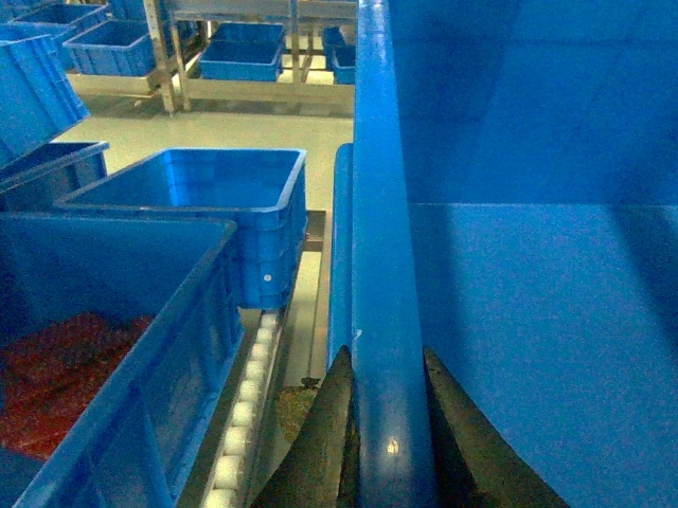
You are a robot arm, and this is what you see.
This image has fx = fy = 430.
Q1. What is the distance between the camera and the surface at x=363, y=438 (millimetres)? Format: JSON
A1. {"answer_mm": 78}

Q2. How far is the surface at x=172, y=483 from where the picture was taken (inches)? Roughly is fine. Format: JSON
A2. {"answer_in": 15}

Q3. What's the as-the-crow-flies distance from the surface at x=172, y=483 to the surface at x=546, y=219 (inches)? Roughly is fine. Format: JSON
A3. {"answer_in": 15}

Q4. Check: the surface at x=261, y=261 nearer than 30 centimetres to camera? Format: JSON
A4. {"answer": false}

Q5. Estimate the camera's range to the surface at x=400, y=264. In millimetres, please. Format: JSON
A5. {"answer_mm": 103}

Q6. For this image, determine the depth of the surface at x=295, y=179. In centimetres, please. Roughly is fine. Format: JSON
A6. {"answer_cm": 72}

